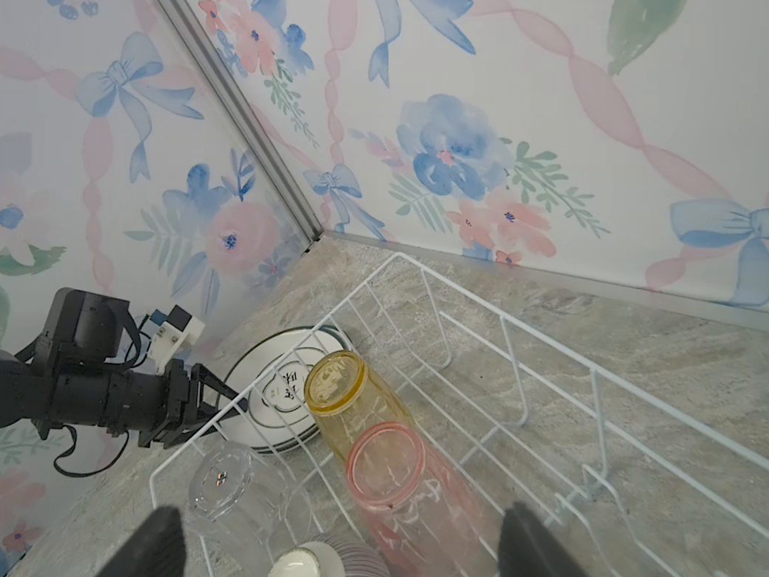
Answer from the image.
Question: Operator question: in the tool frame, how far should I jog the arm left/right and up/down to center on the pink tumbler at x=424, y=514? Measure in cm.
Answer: The gripper should go 6.0 centimeters right and 21.5 centimeters down.

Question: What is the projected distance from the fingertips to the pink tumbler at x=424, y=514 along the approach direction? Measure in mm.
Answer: 165 millimeters.

